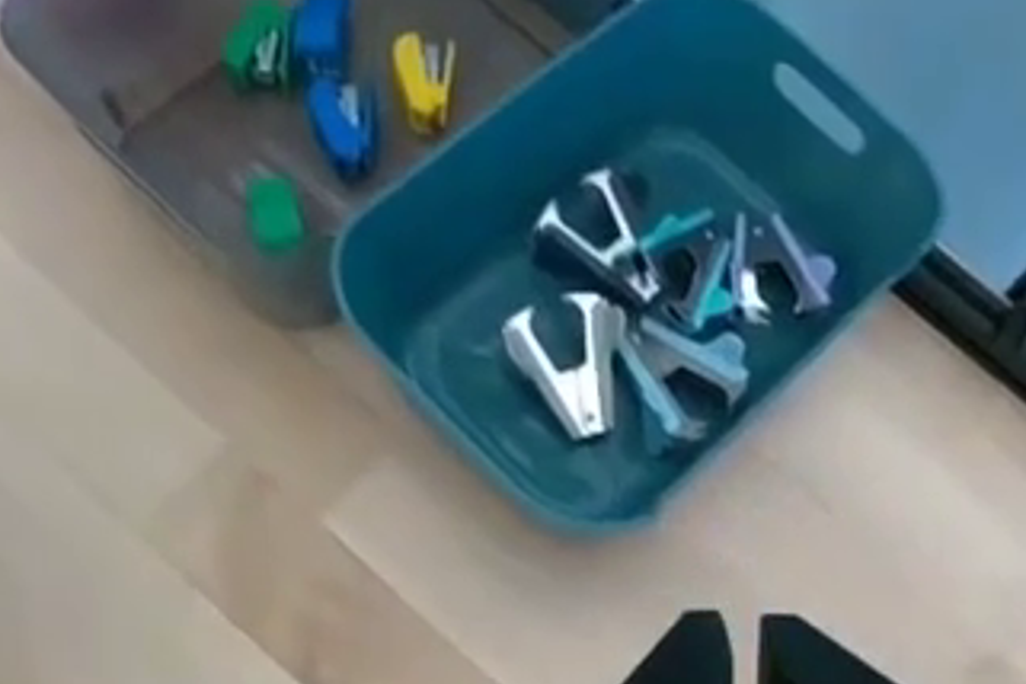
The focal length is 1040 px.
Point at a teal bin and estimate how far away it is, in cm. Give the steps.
Position in the image: (688, 100)
Endpoints: (443, 430), (819, 61)
Size in pixels = sqrt((819 - 443)**2 + (430 - 61)**2) = 527 px
Real size ~ 20.5 cm
Distance = focal length * real size / size in pixels = 1040 * 20.5 / 527 = 40.5 cm
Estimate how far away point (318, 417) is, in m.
0.409
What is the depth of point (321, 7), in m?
0.434
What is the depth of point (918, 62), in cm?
156.2
